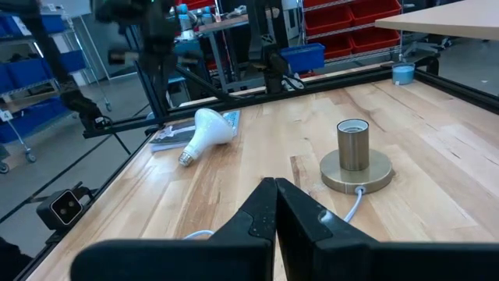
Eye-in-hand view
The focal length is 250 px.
Output the position of the lightbulb minus the position of the fingertips, along camera axes x forward, y right, z up, in millimeters.
(383, -83, 36)
How would the fingertips need to move, in millimeters along the camera axes x forward, y right, z up, to reach the round disc? Give x, y, z.
(217, 106, -30)
